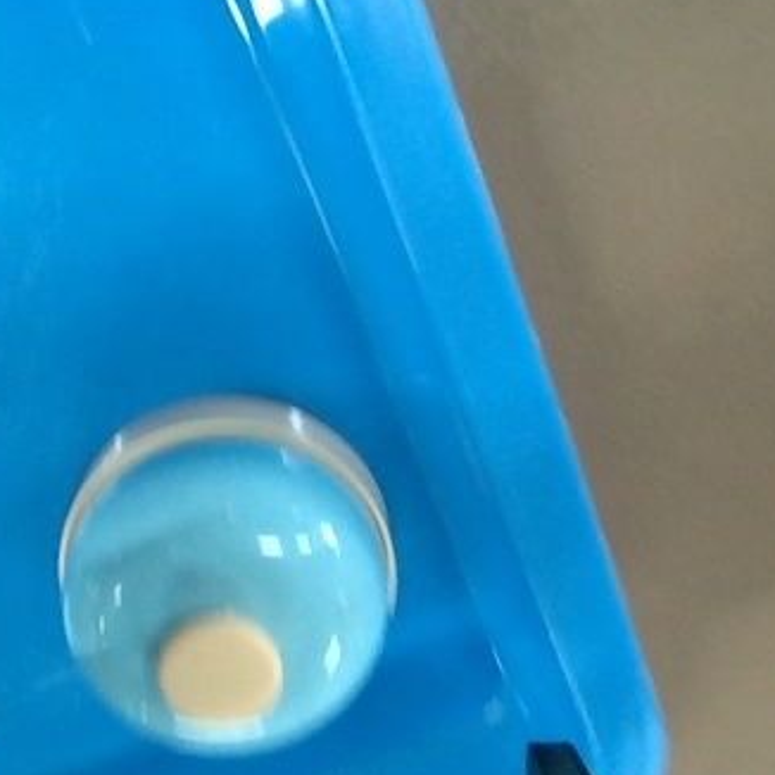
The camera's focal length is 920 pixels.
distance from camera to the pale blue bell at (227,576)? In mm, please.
147 mm
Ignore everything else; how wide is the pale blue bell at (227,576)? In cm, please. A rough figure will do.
6 cm
